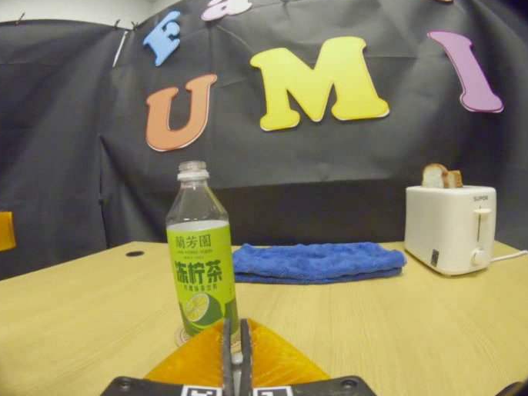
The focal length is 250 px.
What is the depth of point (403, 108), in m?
0.451
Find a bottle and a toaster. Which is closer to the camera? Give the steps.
Bottle: pixel (199, 238), depth ≈ 19.8 cm
Toaster: pixel (449, 237), depth ≈ 28.0 cm
Compare the depths: 19.8 < 28.0
Closer: bottle
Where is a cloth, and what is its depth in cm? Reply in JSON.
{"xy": [319, 264], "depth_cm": 42.3}
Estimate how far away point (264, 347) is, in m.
0.104
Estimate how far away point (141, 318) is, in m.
0.290
